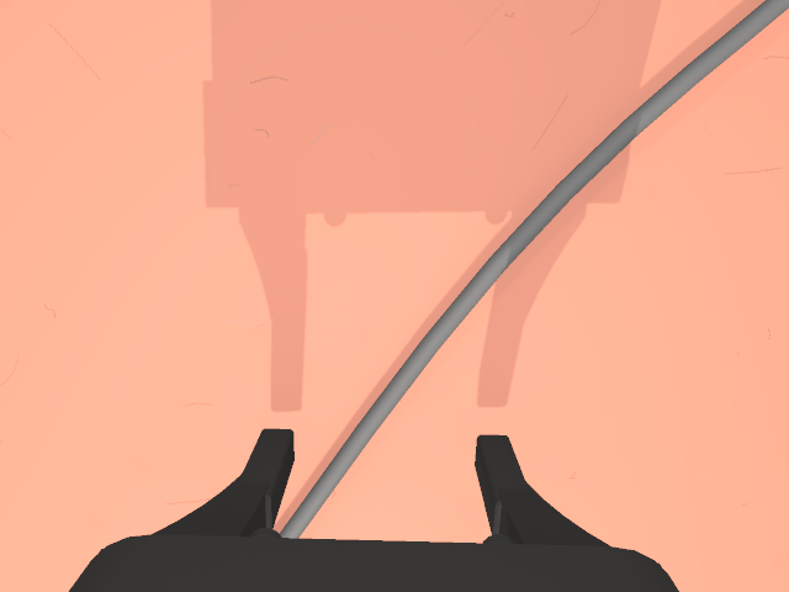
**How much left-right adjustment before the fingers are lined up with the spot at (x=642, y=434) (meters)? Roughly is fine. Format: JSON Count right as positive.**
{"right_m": 0.07}

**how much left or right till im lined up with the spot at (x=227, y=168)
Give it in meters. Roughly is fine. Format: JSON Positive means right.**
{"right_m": -0.04}

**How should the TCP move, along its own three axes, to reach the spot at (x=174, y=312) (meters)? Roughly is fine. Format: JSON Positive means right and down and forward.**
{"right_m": -0.05, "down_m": -0.03, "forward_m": 0.01}

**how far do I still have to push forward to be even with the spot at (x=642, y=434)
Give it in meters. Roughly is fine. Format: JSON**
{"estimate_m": 0.01}

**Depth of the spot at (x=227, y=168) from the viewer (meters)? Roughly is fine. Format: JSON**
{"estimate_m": 0.13}

